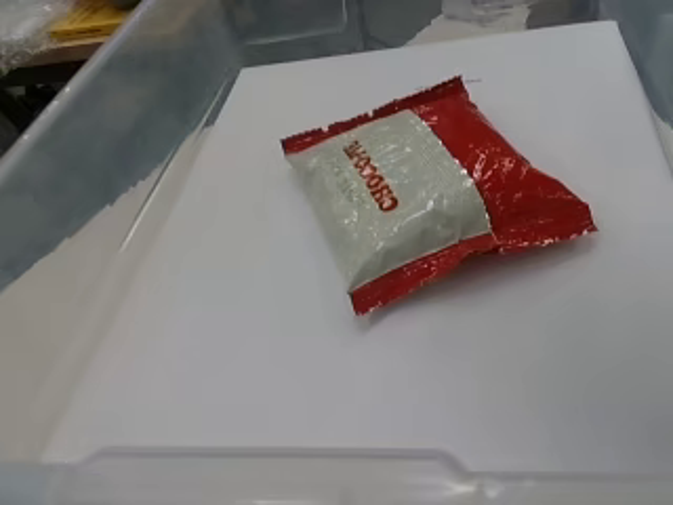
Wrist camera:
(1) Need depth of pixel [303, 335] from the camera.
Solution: 0.243 metres from the camera.
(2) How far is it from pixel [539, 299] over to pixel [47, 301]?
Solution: About 0.202 metres apart.
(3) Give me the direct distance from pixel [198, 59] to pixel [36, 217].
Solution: I get 0.175 metres.
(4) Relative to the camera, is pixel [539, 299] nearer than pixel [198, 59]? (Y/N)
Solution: Y
